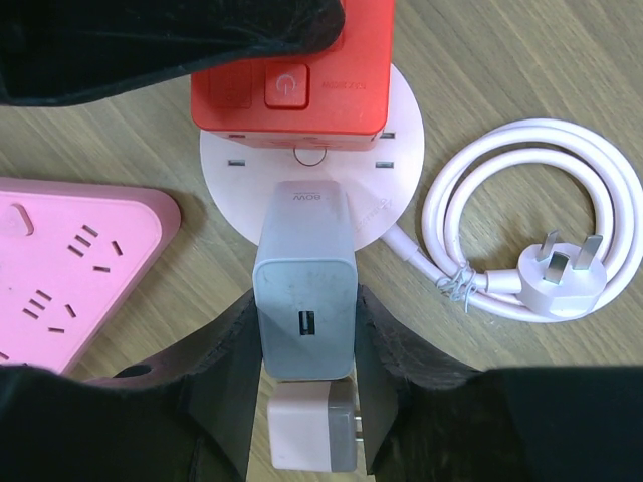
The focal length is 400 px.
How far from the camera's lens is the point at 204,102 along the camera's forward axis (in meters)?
0.118

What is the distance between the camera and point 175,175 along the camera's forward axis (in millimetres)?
211

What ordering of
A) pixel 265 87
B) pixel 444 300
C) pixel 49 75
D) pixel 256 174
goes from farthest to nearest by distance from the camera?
1. pixel 444 300
2. pixel 256 174
3. pixel 265 87
4. pixel 49 75

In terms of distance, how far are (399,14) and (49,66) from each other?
0.552 ft

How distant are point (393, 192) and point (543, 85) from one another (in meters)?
0.093

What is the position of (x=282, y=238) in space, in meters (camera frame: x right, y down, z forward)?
(-0.013, -0.002, 0.132)

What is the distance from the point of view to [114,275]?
19.0 cm

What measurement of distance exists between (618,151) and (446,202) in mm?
84

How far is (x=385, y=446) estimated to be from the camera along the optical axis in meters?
0.068

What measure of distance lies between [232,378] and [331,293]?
4.3 centimetres

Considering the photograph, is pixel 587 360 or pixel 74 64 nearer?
pixel 74 64

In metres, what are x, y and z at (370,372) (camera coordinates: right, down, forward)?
(0.011, 0.029, 0.089)

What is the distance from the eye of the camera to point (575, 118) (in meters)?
0.194

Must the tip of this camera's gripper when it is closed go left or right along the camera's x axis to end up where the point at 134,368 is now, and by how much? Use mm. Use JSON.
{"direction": "left", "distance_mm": 33}

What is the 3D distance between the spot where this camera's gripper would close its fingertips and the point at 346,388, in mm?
88

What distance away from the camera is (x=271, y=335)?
5.15 inches

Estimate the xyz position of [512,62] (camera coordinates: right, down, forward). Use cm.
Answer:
(9.2, -8.8, 19.1)

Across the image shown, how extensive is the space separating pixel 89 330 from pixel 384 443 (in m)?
0.182

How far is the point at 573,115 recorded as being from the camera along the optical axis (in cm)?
19.4

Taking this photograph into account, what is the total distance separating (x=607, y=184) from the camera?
19.0 cm

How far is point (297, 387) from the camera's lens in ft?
0.707

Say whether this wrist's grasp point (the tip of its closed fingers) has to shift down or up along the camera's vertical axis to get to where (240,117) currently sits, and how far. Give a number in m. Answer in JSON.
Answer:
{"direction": "up", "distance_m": 0.057}

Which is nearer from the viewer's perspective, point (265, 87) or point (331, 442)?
point (265, 87)

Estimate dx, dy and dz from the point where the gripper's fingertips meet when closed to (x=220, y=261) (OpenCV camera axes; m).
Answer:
(-0.051, -0.010, 0.068)

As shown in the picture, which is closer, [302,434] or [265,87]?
[265,87]

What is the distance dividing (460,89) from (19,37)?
0.589 feet

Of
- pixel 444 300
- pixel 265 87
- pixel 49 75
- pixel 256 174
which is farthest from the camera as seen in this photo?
pixel 444 300
